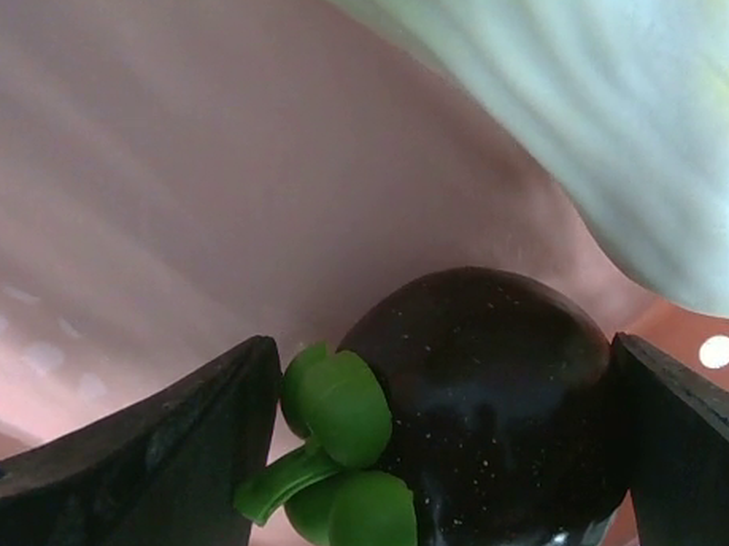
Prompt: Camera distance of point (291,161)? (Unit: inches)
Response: around 5.5 inches

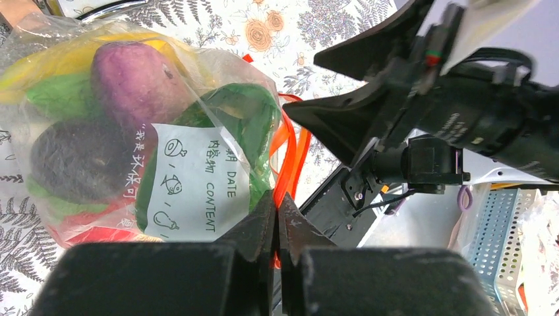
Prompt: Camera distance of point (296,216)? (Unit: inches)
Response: around 4.1 inches

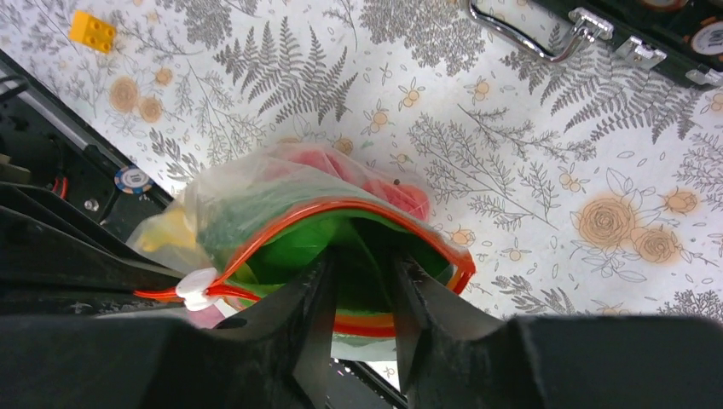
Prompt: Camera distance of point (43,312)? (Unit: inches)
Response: around 5.0 inches

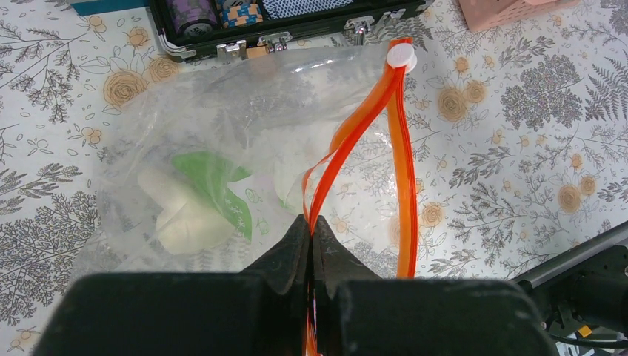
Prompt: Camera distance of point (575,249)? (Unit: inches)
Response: around 16.9 inches

